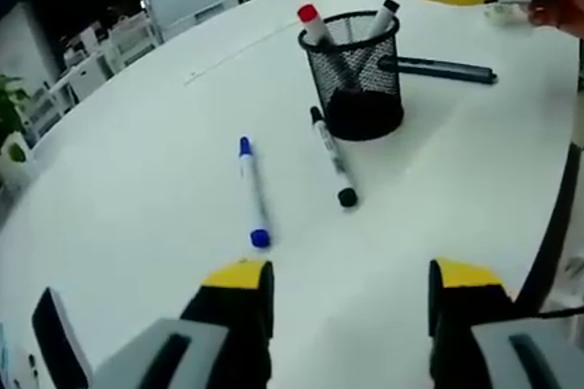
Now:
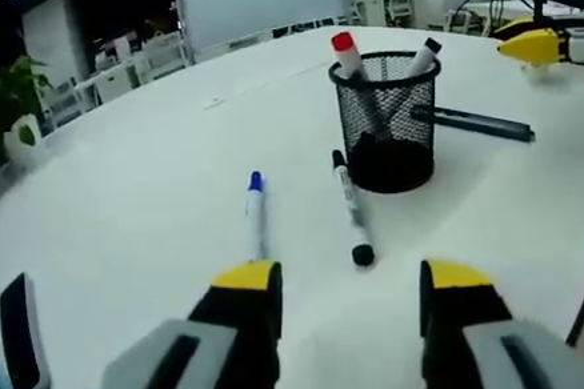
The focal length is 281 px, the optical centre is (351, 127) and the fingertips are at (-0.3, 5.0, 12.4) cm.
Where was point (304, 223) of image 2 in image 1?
[293, 176]
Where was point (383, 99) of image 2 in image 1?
[349, 59]
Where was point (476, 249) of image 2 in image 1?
[447, 189]
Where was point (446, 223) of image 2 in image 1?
[419, 164]
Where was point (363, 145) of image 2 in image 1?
[336, 100]
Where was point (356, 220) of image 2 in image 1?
[339, 167]
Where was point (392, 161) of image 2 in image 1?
[365, 112]
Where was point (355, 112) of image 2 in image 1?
[325, 73]
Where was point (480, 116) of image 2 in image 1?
[444, 63]
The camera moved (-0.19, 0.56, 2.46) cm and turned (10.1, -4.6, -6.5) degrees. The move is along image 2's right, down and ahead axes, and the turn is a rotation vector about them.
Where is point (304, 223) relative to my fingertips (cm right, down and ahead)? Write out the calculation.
Match in image 1: (293, 176)
Lens distortion: small
Corrected for the turn = (293, 176) rotated by (-10.1, 4.6, 6.5) degrees = (306, 222)
Parallax in x = 306 - 304 = 2 px, too small to triangulate
Depth by eye ≈ 20.7 cm
Right of the camera ≈ -3.6 cm
Down from the camera ≈ 7.5 cm
From the fingertips = (right, down, depth) - fingertips = (-3.6, 7.5, 20.7) - (-0.3, 5.0, 12.4) = (-3.3, 2.5, 8.3) cm
Between the fingers? no
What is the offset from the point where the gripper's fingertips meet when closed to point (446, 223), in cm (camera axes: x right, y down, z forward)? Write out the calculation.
Match in image 1: (419, 164)
Lens distortion: small
Corrected for the turn = (419, 164) rotated by (-10.1, 4.6, 6.5) degrees = (439, 227)
Parallax in x = 439 - 446 = -7 px, too small to triangulate
Depth by eye ≈ 18.7 cm
Right of the camera ≈ 6.9 cm
Down from the camera ≈ 7.0 cm
From the fingertips = (right, down, depth) - fingertips = (6.9, 7.0, 18.7) - (-0.3, 5.0, 12.4) = (7.2, 2.0, 6.3) cm
Between the fingers? no
